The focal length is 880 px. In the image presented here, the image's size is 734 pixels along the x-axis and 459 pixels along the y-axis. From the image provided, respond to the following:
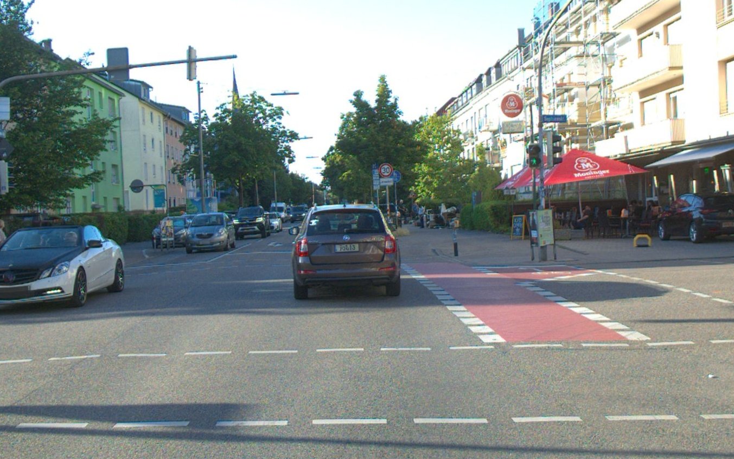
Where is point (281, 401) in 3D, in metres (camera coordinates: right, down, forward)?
(-0.66, 1.27, 6.82)

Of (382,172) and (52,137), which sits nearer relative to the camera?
(52,137)

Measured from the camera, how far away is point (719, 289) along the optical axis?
13.3 metres

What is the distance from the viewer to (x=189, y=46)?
2420 cm

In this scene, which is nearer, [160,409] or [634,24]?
[160,409]

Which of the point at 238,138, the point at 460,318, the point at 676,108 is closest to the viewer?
the point at 460,318

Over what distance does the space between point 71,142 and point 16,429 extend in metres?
29.2

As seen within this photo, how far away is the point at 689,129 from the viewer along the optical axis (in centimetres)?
3109

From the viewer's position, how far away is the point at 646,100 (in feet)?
131

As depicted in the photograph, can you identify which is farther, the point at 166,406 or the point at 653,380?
the point at 653,380

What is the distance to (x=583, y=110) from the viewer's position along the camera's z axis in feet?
149

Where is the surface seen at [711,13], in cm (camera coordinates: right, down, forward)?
(1136, -680, 2891)

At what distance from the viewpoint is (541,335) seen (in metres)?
9.78

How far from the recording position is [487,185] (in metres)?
42.4

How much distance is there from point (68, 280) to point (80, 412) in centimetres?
829

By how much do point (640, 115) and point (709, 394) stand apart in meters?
35.6

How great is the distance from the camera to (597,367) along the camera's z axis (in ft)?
26.4

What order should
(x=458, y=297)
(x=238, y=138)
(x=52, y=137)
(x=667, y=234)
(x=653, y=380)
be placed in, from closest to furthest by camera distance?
(x=653, y=380) < (x=458, y=297) < (x=667, y=234) < (x=52, y=137) < (x=238, y=138)

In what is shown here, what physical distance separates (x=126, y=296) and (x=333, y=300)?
4.48 m

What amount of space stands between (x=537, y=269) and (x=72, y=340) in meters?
10.8

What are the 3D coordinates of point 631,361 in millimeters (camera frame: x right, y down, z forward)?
(2475, 1178, 8232)

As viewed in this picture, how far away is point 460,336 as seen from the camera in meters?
9.83

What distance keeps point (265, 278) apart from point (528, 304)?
300 inches
